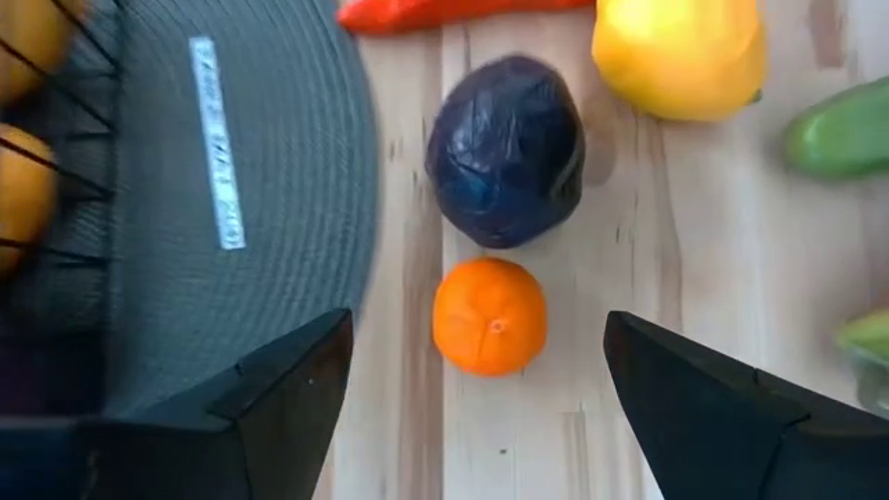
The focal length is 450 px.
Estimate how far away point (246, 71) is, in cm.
19.8
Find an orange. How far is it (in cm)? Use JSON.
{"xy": [488, 315], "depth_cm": 15.4}
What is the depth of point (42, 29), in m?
0.185
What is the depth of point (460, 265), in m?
0.169
